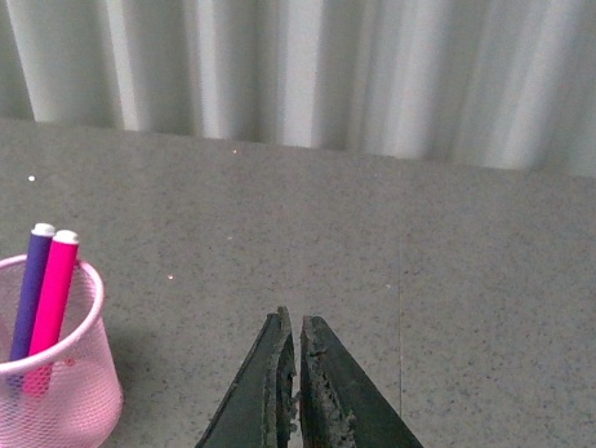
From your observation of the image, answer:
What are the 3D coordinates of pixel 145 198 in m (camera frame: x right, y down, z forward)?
(-0.161, -0.027, 0.531)

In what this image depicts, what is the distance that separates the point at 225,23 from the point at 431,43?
23.5 cm

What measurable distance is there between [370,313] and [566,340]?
5.69 inches

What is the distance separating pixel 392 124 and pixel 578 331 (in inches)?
12.69

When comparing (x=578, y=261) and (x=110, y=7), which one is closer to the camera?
(x=578, y=261)

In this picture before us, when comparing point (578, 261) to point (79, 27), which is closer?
point (578, 261)

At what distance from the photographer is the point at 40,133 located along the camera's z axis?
2.109 feet

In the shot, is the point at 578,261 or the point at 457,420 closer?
the point at 457,420

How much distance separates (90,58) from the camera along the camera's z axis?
0.658m

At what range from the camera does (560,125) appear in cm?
61.3

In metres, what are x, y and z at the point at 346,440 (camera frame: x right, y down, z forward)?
(0.006, 0.029, 0.069)

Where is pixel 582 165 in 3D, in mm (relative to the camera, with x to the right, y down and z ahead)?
(336, -69, 633)

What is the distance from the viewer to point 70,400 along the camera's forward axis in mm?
265

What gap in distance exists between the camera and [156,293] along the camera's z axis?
412mm

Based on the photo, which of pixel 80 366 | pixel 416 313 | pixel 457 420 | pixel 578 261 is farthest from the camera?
pixel 578 261

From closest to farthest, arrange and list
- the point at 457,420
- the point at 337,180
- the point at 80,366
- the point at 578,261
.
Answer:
the point at 80,366, the point at 457,420, the point at 578,261, the point at 337,180

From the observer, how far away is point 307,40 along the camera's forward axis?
583mm

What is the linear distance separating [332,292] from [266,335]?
341 mm

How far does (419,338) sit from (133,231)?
27.4cm

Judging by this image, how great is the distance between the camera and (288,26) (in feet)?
1.927

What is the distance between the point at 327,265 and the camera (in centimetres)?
45.5

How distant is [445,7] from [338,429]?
56.4 cm

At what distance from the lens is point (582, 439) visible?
0.327 metres
